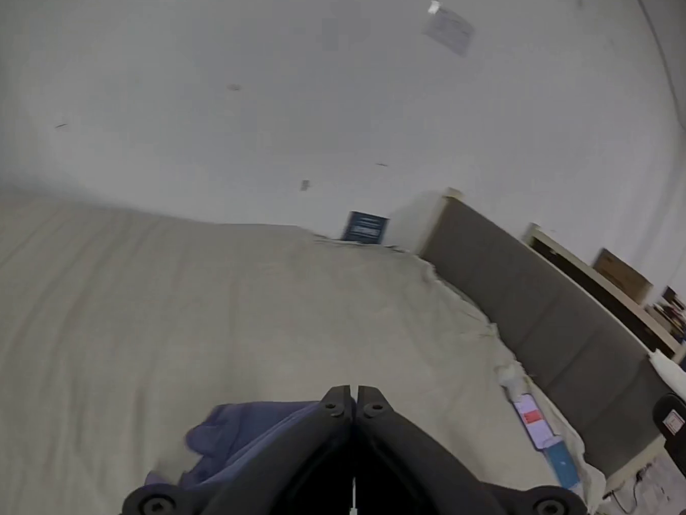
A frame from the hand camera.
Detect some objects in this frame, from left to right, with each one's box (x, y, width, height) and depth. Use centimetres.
- blue box: [341, 211, 47, 33]; 120.8 cm
- grey upholstered headboard: [421, 198, 249, 279]; 71.3 cm
- smartphone: [513, 393, 50, 58]; 52.0 cm

